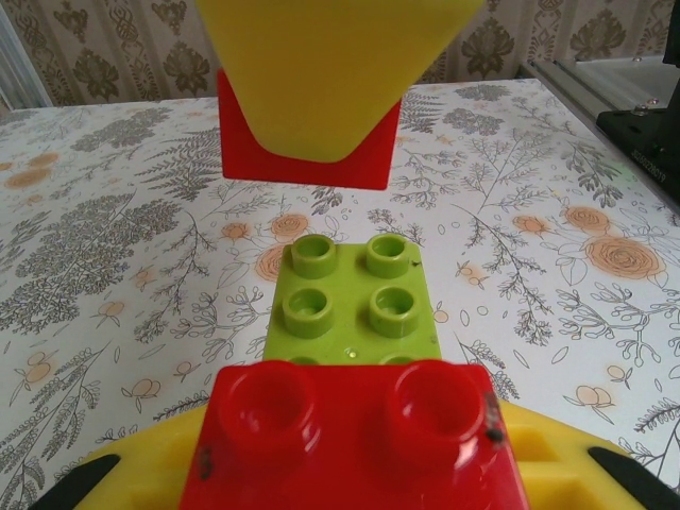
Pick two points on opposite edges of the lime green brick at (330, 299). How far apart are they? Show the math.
Real size ≈ 3.1 cm
Opposite edges: (273, 299), (429, 299)
Apparent size = 429 − 273 = 156 px
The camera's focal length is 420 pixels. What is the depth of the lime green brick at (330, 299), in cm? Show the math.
Depth = focal length × real size / apparent size = 420 × 3.1 / 156 = 8.3 cm
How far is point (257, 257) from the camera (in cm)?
26.9
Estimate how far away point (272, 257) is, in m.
0.27
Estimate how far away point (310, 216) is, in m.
0.30
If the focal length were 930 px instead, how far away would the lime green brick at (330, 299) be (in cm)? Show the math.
Depth = focal length × real size / apparent size = 930 × 3.1 / 156 = 18.5 cm
